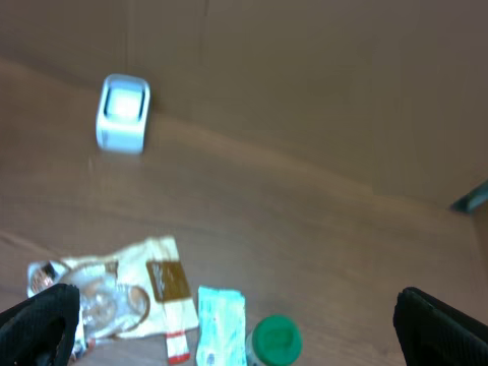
what in-plane offset gets the end effector aligned with the green lid in the wrist cam view
(A) 5.1 cm to the right, 31.1 cm down
(B) 5.1 cm to the left, 31.1 cm up
(C) 5.1 cm to the left, 31.1 cm down
(D) 5.1 cm to the right, 31.1 cm up
(A)
Along the gripper's forward direction, how far do the fingertips have left to the green lid?
(A) 13.4 cm
(B) 25.5 cm
(B)
